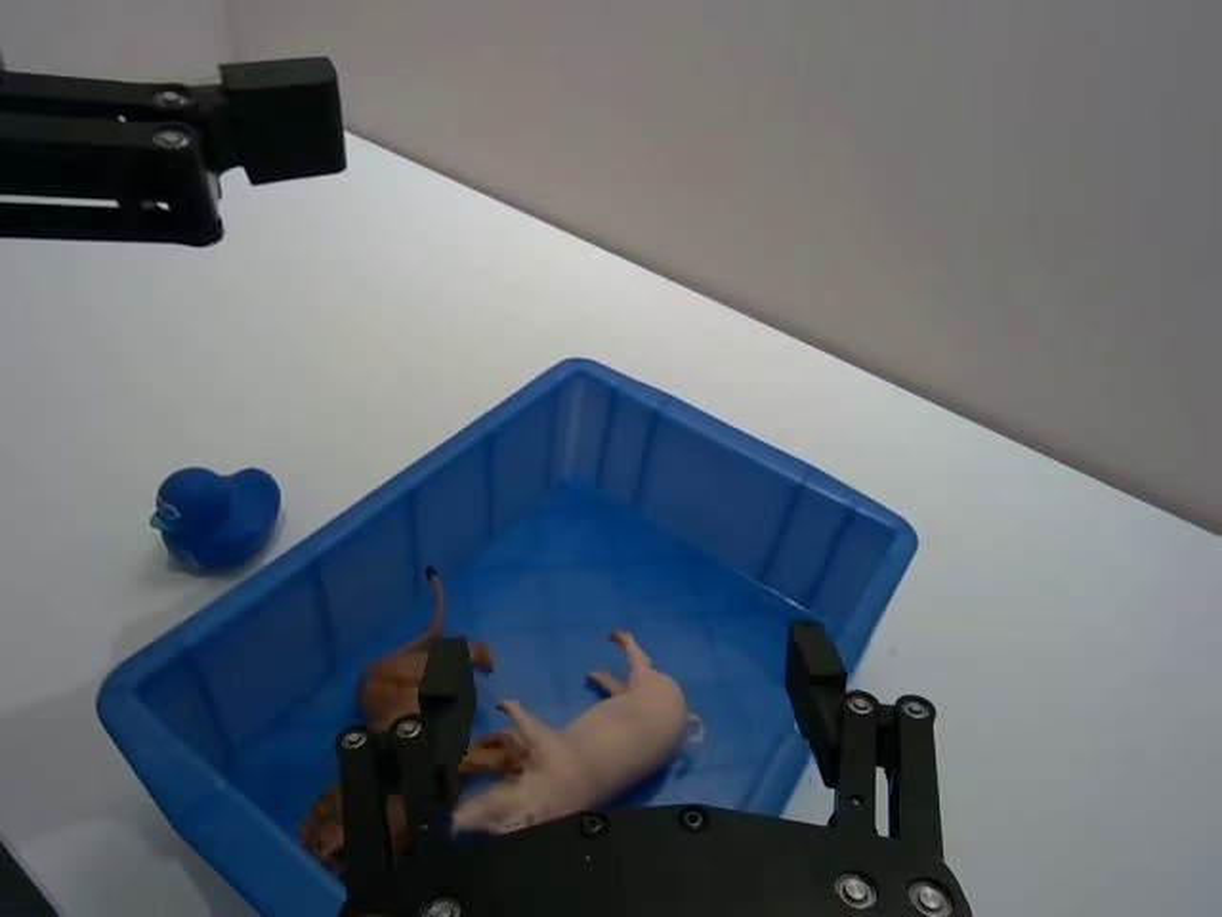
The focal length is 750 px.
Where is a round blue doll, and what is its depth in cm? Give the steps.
Position in the image: (218, 518)
Opposite edges: (216, 472), (216, 572)
Size in pixels = 572 - 472 = 100 px
True size ≈ 4.5 cm
Depth = focal length · true size / size in pixels = 750 · 4.5 / 100 = 33.8 cm
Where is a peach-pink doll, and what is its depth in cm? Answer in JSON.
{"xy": [606, 730], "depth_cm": 26.9}
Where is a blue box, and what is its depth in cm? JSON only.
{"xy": [766, 505], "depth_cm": 33.7}
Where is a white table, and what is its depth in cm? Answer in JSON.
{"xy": [382, 325], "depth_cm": 48.8}
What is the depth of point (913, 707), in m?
0.151
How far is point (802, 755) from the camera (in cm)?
23.1
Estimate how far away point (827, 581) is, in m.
0.338
